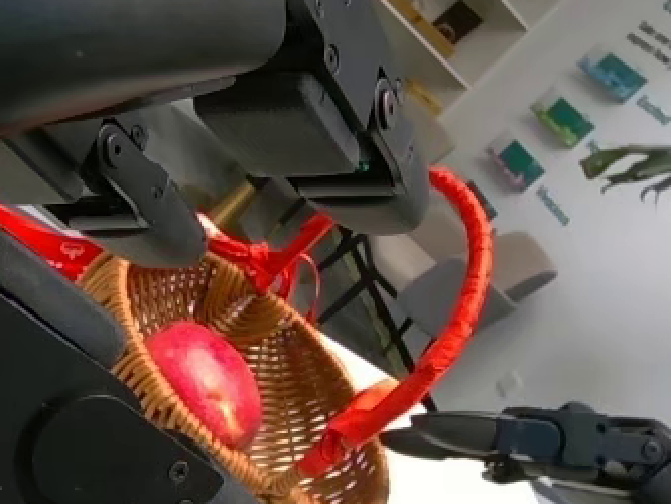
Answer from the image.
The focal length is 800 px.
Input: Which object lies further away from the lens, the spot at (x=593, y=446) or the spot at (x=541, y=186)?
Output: The spot at (x=541, y=186)
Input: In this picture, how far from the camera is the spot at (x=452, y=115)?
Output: 4.13 m
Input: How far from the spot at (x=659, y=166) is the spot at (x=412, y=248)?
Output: 1.25 m
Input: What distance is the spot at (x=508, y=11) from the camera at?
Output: 4.05 m
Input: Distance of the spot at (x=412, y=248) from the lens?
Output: 3.14 m
